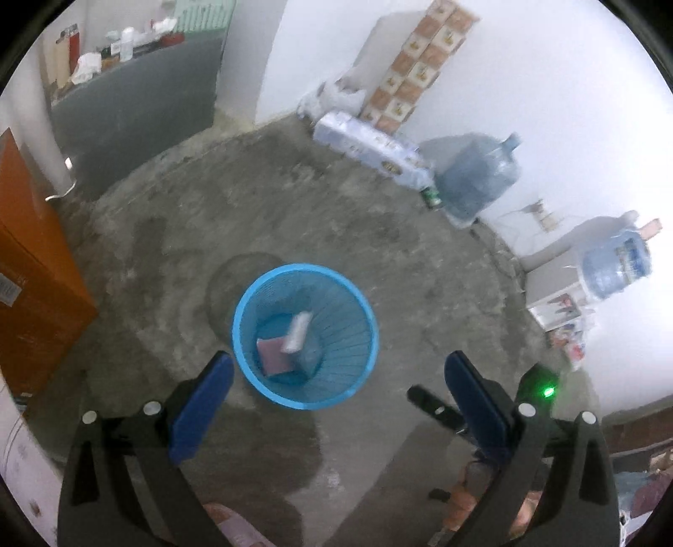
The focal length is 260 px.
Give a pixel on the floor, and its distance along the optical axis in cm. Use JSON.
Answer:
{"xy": [379, 236], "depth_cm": 85.2}

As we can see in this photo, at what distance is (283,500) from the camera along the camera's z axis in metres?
0.453

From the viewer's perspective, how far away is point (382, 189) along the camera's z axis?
95.7 cm

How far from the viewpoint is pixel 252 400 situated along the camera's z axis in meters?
0.535

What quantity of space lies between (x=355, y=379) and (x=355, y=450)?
28.7cm

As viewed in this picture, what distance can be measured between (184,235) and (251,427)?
52.5 centimetres

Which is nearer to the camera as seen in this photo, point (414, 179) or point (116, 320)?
point (116, 320)

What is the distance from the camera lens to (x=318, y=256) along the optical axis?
29.12 inches

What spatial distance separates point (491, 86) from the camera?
2.227 ft

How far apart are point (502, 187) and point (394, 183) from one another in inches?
18.33

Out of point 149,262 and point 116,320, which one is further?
point 149,262

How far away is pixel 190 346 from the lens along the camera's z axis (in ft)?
1.732

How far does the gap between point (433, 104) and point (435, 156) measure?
26.3cm

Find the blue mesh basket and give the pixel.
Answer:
(305,337)

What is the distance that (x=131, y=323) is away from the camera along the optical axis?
48.2 cm

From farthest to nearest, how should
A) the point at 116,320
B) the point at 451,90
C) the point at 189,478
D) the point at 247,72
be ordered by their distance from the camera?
the point at 451,90
the point at 247,72
the point at 116,320
the point at 189,478

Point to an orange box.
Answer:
[30,269]

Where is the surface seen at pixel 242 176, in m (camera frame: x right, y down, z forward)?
(-0.307, -0.346, 0.755)

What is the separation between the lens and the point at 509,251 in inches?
45.99

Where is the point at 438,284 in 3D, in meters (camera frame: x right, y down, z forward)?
(0.361, 0.007, 0.870)
